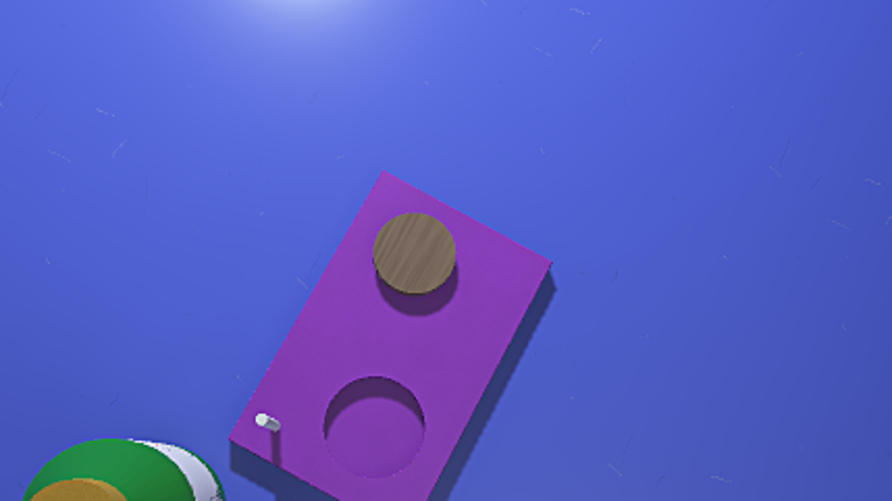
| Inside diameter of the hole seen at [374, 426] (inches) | 1.6 |
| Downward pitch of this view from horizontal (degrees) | 76 |
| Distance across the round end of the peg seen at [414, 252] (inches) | 1.4 |
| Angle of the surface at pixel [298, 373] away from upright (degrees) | 90 |
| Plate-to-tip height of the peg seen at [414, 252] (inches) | 0.3 |
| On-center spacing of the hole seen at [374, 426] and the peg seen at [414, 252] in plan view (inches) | 2.9 |
